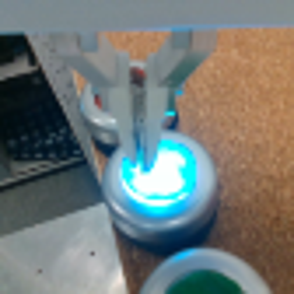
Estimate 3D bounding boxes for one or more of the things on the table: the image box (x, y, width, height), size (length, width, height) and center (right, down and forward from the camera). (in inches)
- silver round push light: [102, 130, 115, 118]; [2.5, 2.2, 1.7]; [0.4, 1.2, 8.6] in

